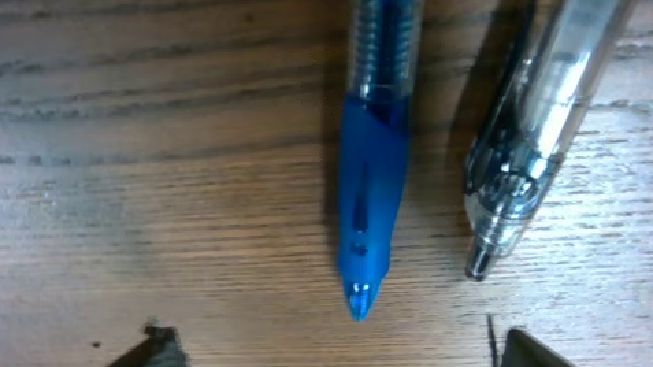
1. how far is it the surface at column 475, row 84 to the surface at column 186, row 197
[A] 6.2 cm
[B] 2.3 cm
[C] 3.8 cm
[A]
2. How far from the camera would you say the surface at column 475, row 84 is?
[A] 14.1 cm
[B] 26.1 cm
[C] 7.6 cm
[C]
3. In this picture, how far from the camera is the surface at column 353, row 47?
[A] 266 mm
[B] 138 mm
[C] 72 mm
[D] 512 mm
[C]
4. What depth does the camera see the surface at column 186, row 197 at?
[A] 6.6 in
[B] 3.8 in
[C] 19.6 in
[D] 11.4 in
[B]
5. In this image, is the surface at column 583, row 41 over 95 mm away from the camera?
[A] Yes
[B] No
[B]
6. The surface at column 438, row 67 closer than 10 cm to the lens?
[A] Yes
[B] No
[A]
